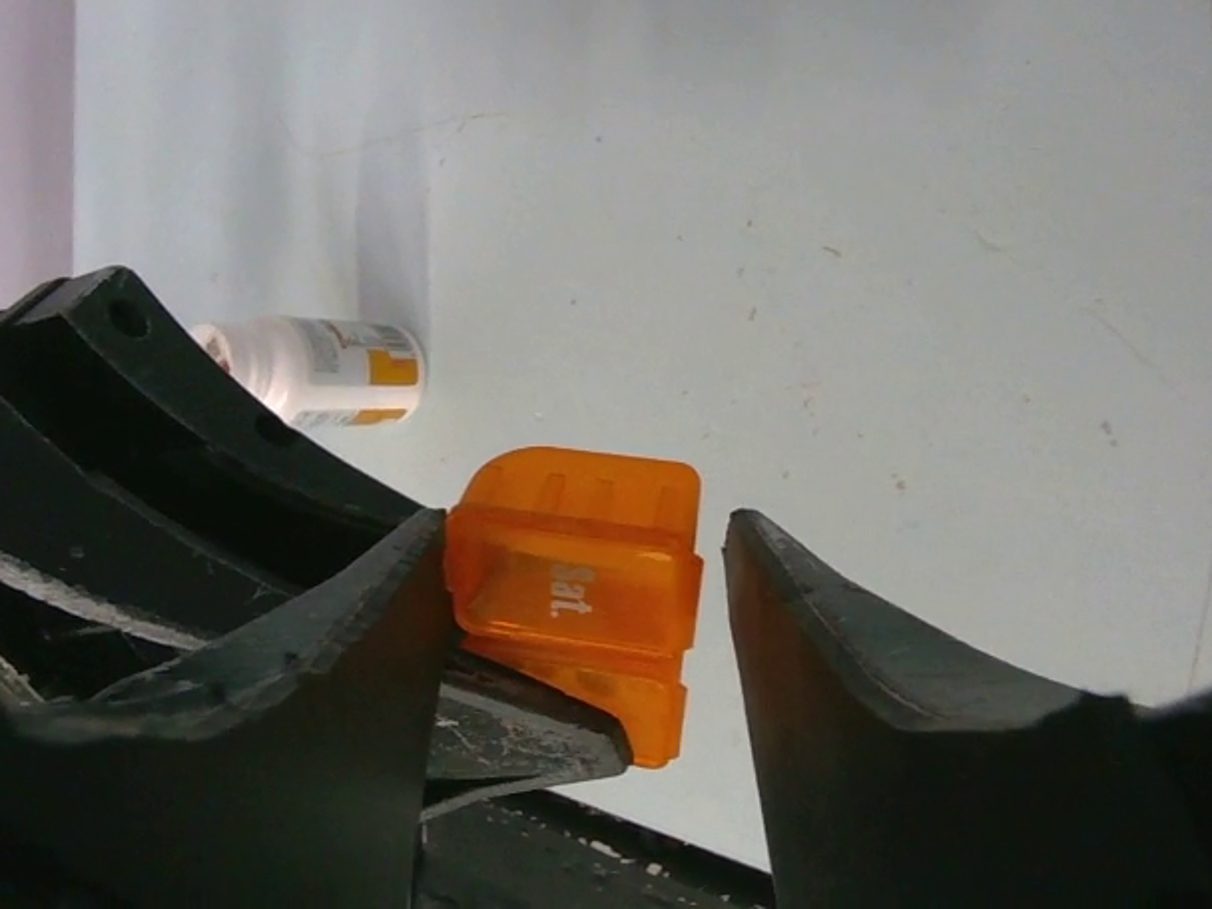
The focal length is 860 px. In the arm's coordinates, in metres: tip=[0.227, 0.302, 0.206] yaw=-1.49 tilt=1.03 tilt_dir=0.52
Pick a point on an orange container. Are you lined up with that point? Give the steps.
Orange container: at (571, 529)
Where the gripper would land if lowered straight down: (903, 481)
Offset right in the picture: about 0.006 m, ignoring height (the point only appears left of the landing spot because of the viewpoint)
Offset up in the picture: about 0.002 m
Picture right, in the arm's axes = (cos(yaw), sin(yaw)) = (cos(-1.49), sin(-1.49)) = (0.081, -0.997)
Picture up, in the arm's axes = (-sin(yaw), cos(yaw)) = (0.997, 0.081)
Move = offset right * picture right + offset up * picture up = 0.006 * (0.081, -0.997) + 0.002 * (0.997, 0.081) = (0.002, -0.006) m
Target = tip + move = (0.227, 0.302) + (0.002, -0.006) = (0.229, 0.296) m
Length of the move = sqrt(0.002^2 + (-0.006)^2) = 0.006 m
Lined up (within 0.02 m)? 0.006 < 0.02, so yes
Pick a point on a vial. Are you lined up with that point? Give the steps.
Vial: at (335, 371)
Where the gripper would land if lowered straight down: (903, 481)
Offset right in the picture: about -0.225 m
Offset up in the picture: about 0.045 m
Picture right, in the arm's axes = (cos(yaw), sin(yaw)) = (cos(-1.49), sin(-1.49)) = (0.081, -0.997)
Picture up, in the arm's axes = (-sin(yaw), cos(yaw)) = (0.997, 0.081)
Move = offset right * picture right + offset up * picture up = -0.225 * (0.081, -0.997) + 0.045 * (0.997, 0.081) = (0.027, 0.228) m
Target = tip + move = (0.227, 0.302) + (0.027, 0.228) = (0.254, 0.530) m
Length of the move = sqrt(0.027^2 + 0.228^2) = 0.230 m
Lined up (within 0.02 m)? 0.230 >= 0.02, so no
